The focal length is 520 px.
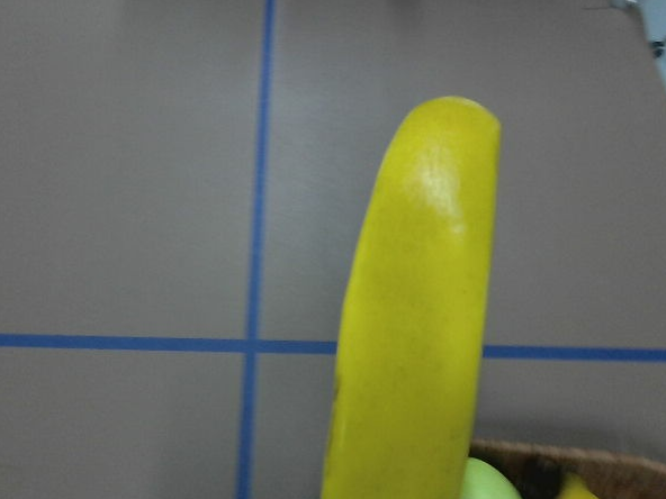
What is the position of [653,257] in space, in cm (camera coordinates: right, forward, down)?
(26.7, 43.0, 0.7)

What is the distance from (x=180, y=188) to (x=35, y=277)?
147mm

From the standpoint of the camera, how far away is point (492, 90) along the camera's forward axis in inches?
20.16

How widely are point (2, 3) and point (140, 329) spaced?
454mm

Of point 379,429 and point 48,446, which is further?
point 48,446

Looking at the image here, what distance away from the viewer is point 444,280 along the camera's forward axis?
13.0cm

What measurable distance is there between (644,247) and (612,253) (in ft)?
0.090

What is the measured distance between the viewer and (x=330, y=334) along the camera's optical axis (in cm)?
42.1

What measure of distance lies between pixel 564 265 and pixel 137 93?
44.4cm

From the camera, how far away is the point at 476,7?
56.0 centimetres

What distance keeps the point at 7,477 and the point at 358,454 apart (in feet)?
1.249

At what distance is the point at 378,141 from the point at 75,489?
0.382 m

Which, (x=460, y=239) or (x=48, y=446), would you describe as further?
(x=48, y=446)

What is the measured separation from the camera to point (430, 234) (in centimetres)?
13.2

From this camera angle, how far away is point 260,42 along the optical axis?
21.94 inches

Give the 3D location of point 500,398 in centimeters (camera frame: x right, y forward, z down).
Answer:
(12.6, 39.2, 11.3)

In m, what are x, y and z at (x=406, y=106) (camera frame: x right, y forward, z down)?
(0.073, 0.510, -0.141)

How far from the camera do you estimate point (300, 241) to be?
45.7cm

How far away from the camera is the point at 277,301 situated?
1.425 ft

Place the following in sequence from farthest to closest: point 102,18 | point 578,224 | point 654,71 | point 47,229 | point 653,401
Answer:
point 102,18 > point 654,71 > point 47,229 > point 578,224 > point 653,401

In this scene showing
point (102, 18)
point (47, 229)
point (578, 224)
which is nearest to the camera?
point (578, 224)

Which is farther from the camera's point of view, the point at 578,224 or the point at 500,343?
the point at 578,224

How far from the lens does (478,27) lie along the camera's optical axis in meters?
0.548
